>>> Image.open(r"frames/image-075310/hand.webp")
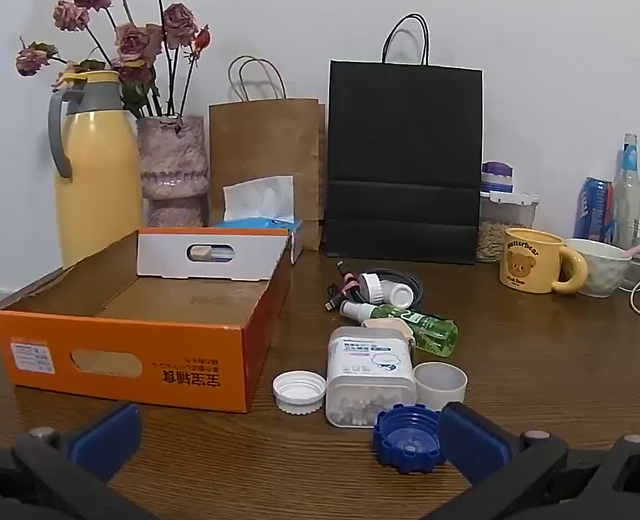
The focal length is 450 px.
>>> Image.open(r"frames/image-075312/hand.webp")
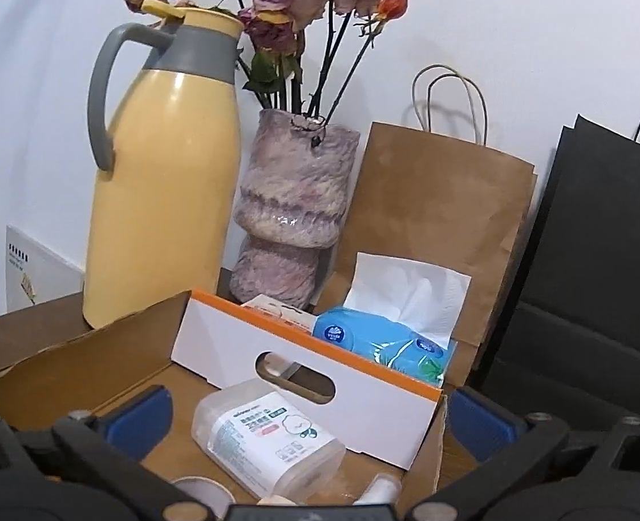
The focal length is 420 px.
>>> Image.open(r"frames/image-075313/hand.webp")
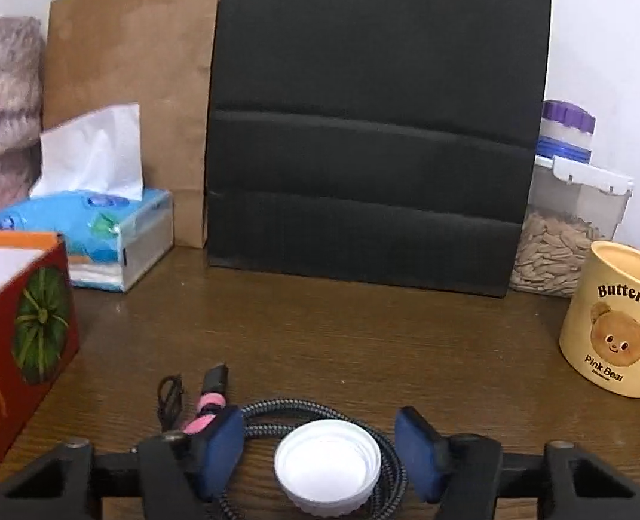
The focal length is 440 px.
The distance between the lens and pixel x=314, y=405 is 8.0 inches.
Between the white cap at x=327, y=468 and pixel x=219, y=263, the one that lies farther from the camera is pixel x=219, y=263.
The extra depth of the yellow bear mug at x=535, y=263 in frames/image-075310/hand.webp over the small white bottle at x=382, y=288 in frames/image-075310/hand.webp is 3.5 inches.
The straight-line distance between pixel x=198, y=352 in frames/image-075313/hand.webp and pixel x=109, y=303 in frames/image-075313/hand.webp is 3.7 inches.
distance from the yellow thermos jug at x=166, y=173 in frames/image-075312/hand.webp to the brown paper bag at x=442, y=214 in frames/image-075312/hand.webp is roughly 11.8 inches
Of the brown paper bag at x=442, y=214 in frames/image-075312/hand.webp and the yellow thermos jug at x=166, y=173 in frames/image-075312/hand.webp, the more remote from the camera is the brown paper bag.
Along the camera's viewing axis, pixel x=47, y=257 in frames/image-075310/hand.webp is 38.6 inches out.
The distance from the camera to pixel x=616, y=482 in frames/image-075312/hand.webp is 2.1 inches.
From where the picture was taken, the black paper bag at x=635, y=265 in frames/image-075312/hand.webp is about 13.6 inches away.
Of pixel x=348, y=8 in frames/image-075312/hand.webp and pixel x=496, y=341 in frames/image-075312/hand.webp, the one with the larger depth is pixel x=496, y=341 in frames/image-075312/hand.webp.
